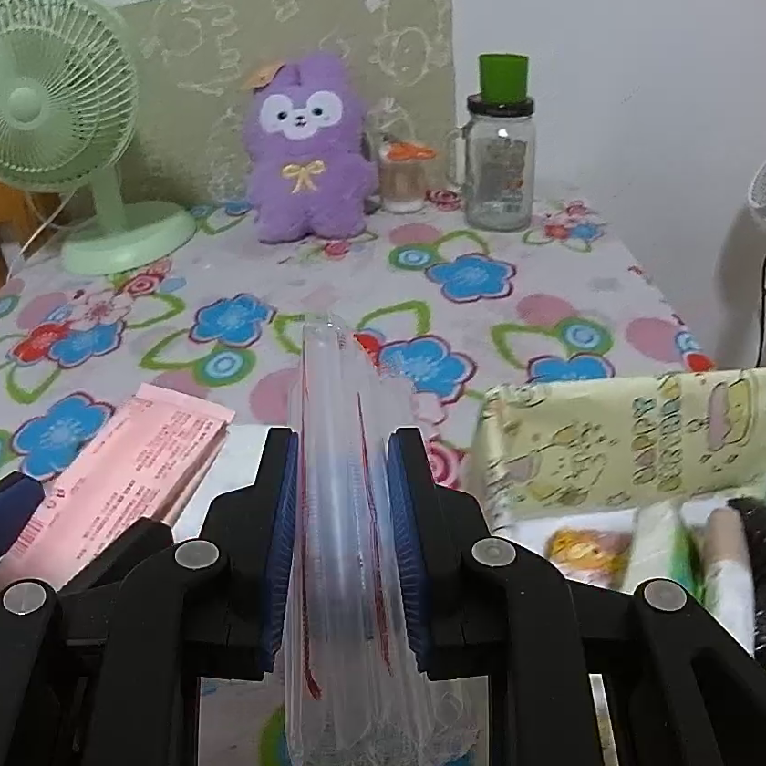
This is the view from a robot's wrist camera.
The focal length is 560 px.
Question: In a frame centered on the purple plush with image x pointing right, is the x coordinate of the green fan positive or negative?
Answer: negative

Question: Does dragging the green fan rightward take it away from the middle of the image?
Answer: no

